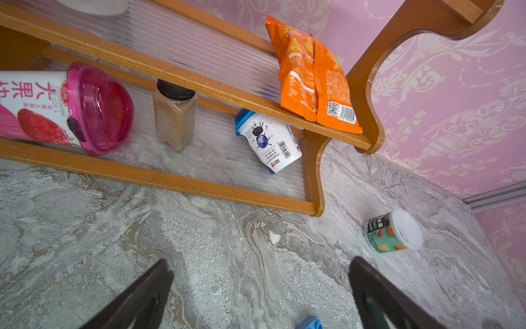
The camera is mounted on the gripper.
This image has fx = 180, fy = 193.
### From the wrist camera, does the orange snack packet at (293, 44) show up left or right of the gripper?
right

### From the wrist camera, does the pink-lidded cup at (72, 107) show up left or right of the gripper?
left

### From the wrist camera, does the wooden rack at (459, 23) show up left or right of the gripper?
right

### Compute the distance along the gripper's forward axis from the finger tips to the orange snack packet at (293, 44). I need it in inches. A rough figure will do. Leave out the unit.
7

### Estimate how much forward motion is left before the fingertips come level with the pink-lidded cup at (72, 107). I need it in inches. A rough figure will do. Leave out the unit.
5

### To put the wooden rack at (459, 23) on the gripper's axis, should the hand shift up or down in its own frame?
up

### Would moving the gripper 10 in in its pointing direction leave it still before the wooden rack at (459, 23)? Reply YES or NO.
NO

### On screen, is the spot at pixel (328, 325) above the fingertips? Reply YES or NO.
NO

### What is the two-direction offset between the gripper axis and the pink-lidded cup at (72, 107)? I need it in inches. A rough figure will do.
left by 8, up by 2

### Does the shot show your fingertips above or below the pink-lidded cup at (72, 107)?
below

